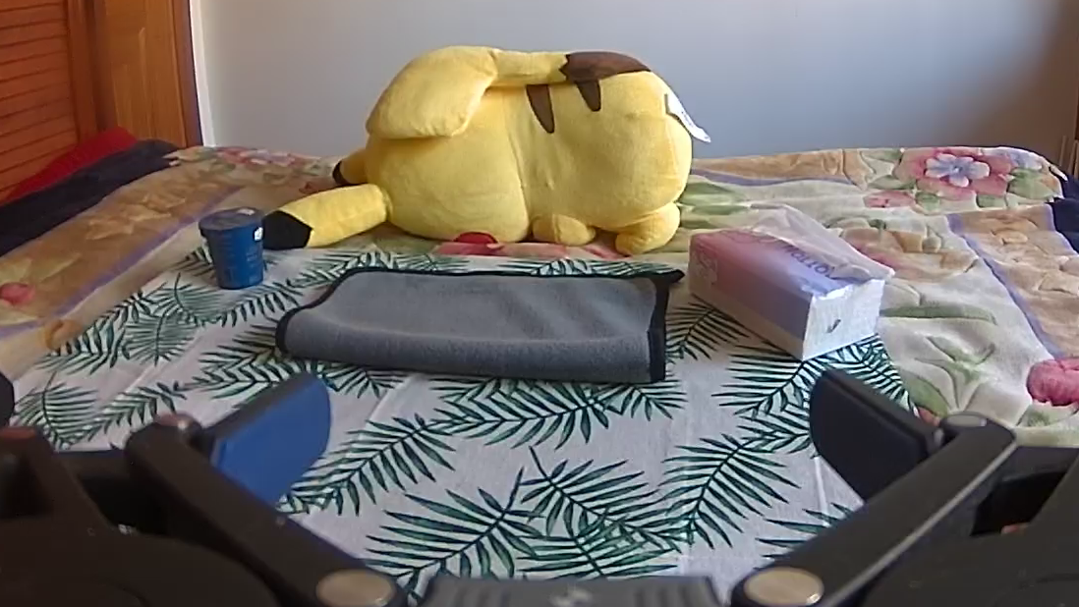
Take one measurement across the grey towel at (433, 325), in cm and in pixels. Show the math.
Physical span ≈ 29.3 cm
Endpoints: (279, 324), (664, 327)
Span in pixels = sqrt((664 - 279)^2 + (327 - 324)^2) = 385 px
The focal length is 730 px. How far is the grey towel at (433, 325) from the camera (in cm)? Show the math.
Distance = focal length * physical span / span in pixels = 730 * 29.3 / 385 = 55.6 cm
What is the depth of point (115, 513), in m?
0.07
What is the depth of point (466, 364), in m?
0.50
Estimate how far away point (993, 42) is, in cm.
157.9
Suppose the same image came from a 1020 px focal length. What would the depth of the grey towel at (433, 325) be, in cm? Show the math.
Distance = focal length * physical span / span in pixels = 1020 * 29.3 / 385 = 77.6 cm
